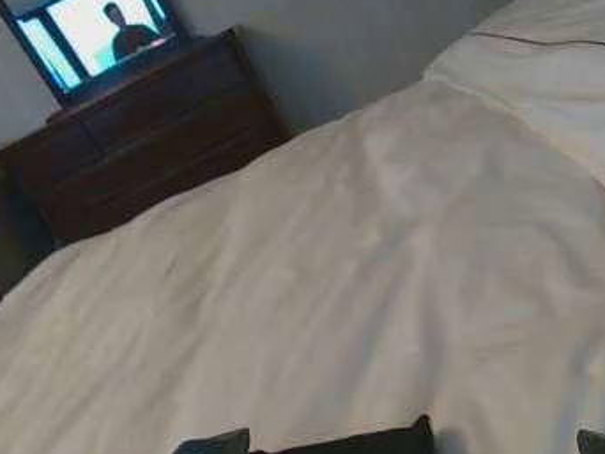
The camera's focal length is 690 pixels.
the spot at <48, 140> distance from viewpoint ... 314.8 cm
the spot at <124, 345> depth ... 93.6 cm
range to the spot at <549, 313> ... 54.9 cm
farther target (the spot at <303, 320>, the spot at <121, 82>) ... the spot at <121, 82>
the spot at <163, 355> distance to camera ... 85.1 cm
the spot at <375, 30> observed depth ... 352.7 cm
